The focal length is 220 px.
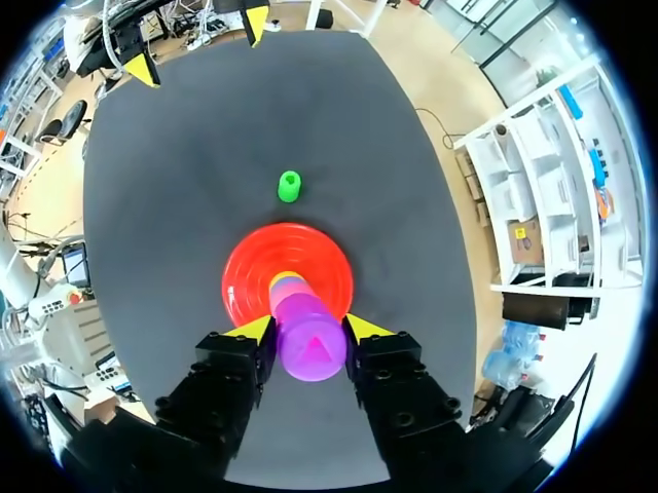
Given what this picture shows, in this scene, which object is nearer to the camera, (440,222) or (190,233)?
(190,233)

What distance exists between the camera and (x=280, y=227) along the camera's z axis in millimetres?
268

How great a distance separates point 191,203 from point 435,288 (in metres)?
0.404

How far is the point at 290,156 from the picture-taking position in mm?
299

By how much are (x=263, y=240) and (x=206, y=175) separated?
0.134 meters

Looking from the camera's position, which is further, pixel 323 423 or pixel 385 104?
pixel 385 104

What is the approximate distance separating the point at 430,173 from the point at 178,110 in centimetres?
46.1

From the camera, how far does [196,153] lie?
27.5 centimetres

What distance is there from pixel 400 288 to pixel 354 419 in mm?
252

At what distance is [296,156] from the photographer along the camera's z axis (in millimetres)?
300

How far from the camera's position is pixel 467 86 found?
1.377 meters

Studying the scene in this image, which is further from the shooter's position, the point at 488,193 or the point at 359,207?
the point at 488,193

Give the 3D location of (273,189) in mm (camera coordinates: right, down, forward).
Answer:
(-58, -70, 291)

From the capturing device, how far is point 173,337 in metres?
0.247

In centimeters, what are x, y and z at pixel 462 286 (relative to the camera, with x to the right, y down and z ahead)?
(27.2, 8.7, 33.4)

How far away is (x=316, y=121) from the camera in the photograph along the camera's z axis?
31.0 cm

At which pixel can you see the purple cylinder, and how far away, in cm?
[309, 340], 7.9 cm

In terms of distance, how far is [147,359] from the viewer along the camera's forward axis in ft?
0.763
